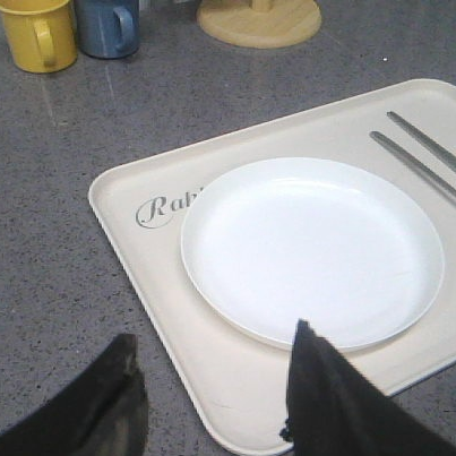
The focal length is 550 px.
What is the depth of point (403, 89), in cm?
55.4
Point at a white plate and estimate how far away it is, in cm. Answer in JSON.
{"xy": [291, 240], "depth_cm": 41.4}
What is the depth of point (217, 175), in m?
0.465
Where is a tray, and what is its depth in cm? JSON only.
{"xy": [233, 373], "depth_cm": 33.8}
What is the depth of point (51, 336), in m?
0.356
